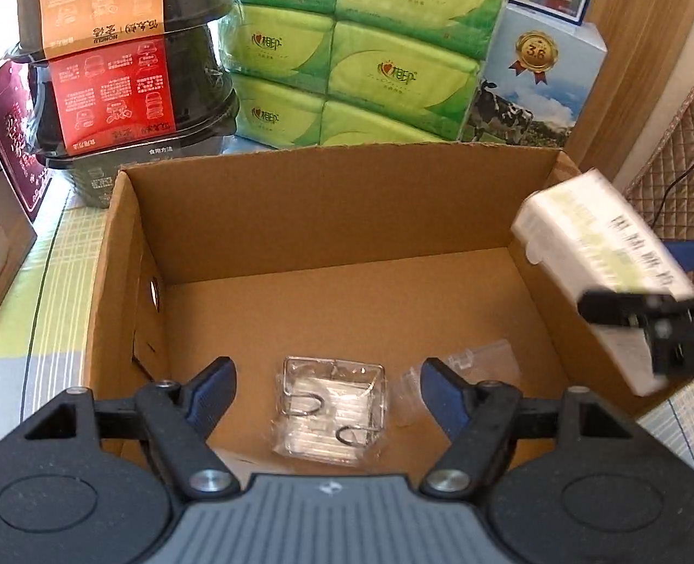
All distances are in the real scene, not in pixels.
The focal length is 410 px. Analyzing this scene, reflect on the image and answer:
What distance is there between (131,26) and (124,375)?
0.798 feet

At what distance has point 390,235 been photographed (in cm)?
33.4

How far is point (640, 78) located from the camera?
0.587 metres

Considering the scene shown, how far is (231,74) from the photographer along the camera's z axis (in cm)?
38.1

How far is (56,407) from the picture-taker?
2.86 inches

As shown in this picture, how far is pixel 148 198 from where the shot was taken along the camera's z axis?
237 mm

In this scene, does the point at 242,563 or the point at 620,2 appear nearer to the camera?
the point at 242,563

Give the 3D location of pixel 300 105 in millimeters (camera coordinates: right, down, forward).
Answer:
(-46, -176, 379)

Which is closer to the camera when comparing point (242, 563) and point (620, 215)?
point (242, 563)

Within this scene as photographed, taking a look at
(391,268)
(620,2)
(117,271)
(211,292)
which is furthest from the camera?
(620,2)

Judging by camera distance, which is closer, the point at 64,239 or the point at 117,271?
the point at 117,271

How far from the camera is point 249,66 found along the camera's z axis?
1.199 ft

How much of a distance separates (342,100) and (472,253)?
192 millimetres

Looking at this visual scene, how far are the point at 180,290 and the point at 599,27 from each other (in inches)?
27.74

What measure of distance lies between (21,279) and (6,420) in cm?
14.3

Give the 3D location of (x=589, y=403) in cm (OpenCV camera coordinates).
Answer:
(5.9, 3.0, 8.3)

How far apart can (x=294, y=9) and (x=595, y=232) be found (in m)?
0.302

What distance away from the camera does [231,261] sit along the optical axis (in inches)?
12.34

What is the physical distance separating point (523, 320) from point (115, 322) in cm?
32.4

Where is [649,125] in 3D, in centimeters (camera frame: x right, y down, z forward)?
(71.4, -35.5, 70.4)

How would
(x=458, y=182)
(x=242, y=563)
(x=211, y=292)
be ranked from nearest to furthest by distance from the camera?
(x=242, y=563)
(x=458, y=182)
(x=211, y=292)

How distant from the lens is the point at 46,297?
29.5 cm

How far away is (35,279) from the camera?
0.303 metres
